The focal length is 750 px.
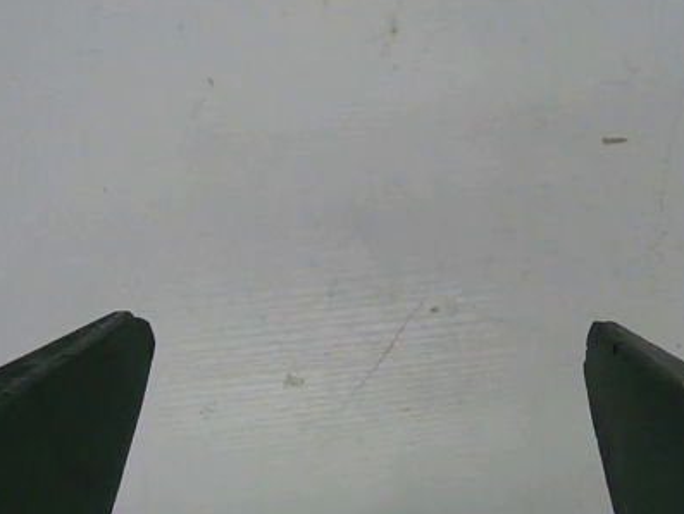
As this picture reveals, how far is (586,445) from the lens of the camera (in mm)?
327

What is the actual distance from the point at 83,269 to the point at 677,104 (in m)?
0.30

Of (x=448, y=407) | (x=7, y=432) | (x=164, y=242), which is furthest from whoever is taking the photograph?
(x=164, y=242)

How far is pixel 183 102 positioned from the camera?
37.7 centimetres

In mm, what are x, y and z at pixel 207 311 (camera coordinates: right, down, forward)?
(-62, 25, 351)

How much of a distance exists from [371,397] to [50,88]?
222mm

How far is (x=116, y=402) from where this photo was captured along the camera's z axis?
0.444ft

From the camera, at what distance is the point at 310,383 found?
341 millimetres

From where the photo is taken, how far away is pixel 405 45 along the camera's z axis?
14.93 inches

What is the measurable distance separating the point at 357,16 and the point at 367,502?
239mm

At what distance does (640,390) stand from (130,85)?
326mm

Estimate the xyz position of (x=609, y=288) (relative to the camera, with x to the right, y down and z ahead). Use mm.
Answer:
(126, 15, 344)

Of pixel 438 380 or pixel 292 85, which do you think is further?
pixel 292 85

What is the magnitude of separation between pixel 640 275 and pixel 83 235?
26.5cm

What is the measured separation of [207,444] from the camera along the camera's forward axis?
13.23 inches

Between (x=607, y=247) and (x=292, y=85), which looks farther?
(x=292, y=85)

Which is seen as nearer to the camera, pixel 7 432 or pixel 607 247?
pixel 7 432

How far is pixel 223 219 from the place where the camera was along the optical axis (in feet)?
1.19

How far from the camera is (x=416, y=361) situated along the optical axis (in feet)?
1.12

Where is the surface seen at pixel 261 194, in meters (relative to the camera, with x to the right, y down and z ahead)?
(-0.038, -0.030, 0.364)

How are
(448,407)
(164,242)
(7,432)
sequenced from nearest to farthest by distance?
(7,432) → (448,407) → (164,242)

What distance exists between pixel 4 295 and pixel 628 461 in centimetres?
31.4

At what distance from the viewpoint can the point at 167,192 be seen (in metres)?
0.37
